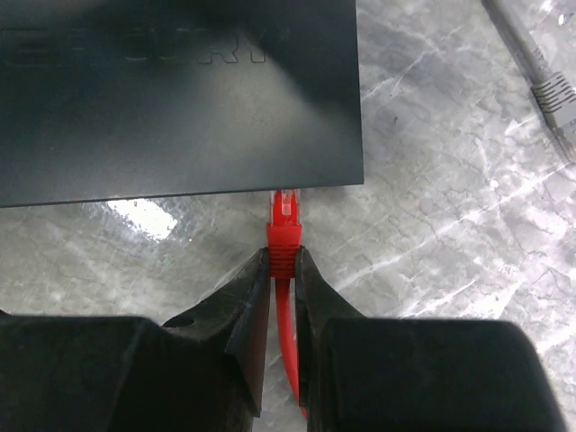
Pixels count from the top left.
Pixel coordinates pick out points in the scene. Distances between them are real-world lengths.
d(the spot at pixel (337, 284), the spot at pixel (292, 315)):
2.5cm
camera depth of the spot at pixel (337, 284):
15.9cm
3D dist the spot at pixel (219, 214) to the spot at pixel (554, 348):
18.1cm
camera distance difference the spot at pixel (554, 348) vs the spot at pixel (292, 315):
3.2cm
